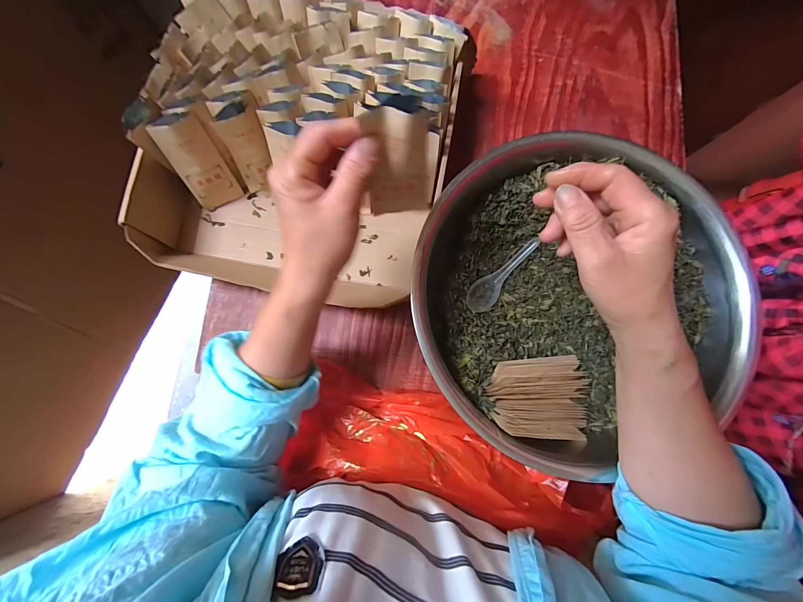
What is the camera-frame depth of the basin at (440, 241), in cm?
37.8
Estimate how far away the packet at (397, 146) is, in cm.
26.3
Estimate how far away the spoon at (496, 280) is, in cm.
40.9
